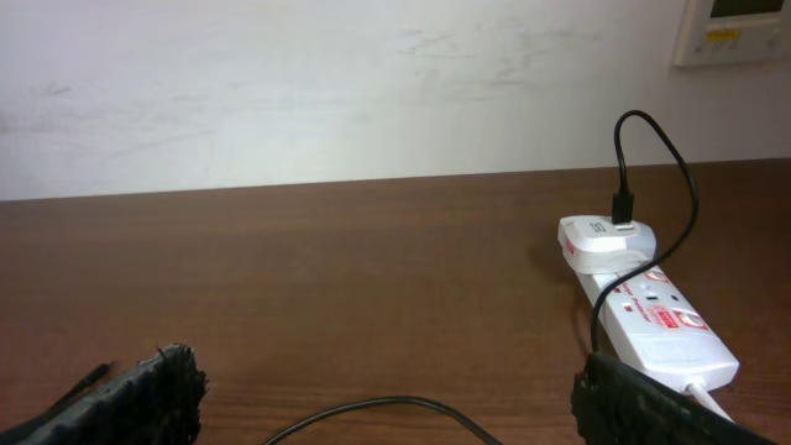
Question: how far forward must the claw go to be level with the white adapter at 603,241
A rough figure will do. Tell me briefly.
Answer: Roughly 26 centimeters.

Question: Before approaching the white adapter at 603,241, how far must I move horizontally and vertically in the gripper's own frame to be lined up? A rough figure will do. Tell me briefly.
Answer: You'd move 20 centimeters to the right and 10 centimeters down.

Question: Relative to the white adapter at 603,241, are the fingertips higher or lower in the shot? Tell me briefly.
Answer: In the shot, the fingertips appear lower than the white adapter at 603,241.

